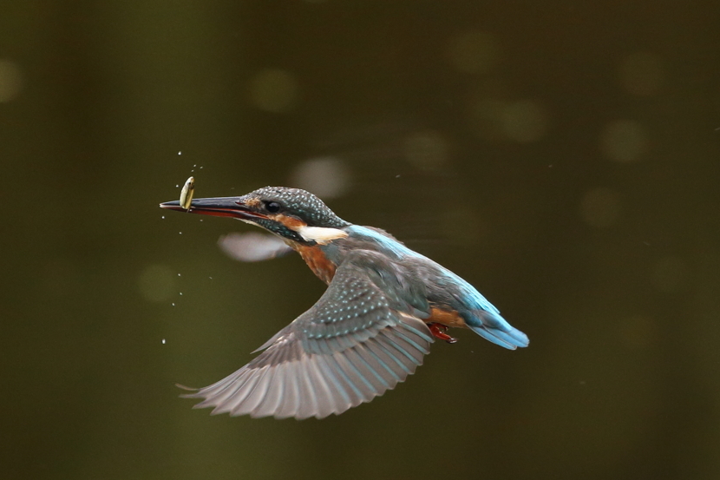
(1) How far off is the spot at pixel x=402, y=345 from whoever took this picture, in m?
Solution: 0.496 m.
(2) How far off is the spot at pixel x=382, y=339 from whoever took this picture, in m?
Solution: 0.501 m.
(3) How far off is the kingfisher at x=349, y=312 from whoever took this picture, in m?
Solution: 0.506 m.
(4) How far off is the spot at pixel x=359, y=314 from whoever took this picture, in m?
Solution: 0.506 m.
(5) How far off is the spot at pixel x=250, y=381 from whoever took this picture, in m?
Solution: 0.489 m.
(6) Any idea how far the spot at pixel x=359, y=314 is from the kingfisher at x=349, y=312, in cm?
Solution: Just about 0.4 cm.
